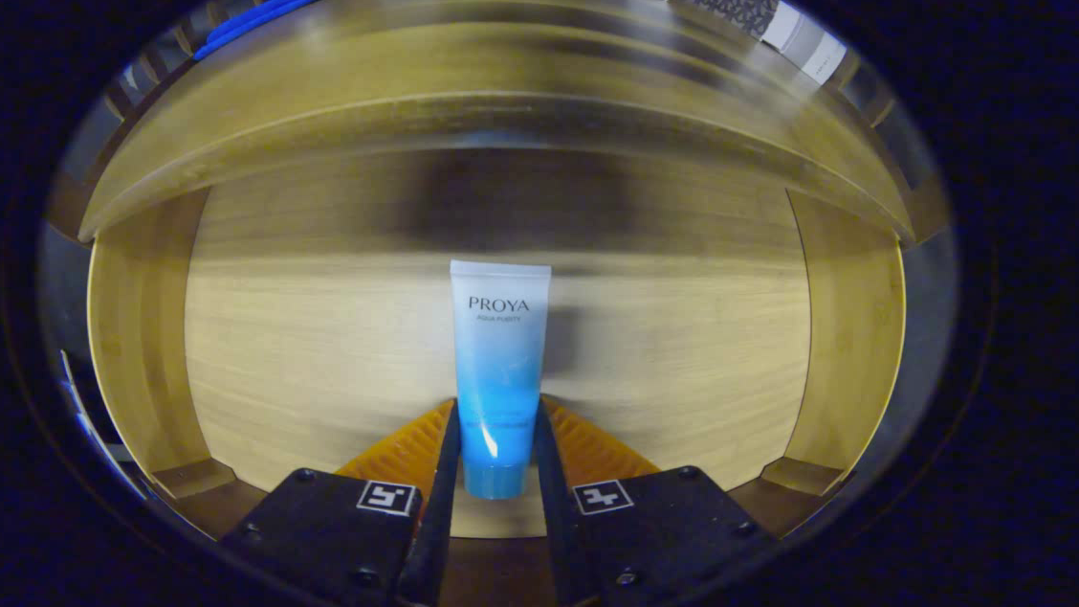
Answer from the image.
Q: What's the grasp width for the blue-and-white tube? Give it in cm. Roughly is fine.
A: 3
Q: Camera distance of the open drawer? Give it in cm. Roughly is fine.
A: 13
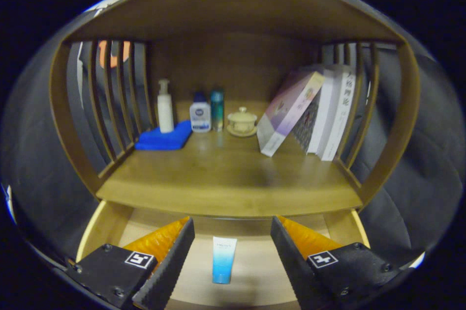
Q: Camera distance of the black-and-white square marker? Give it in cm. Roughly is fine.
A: 6
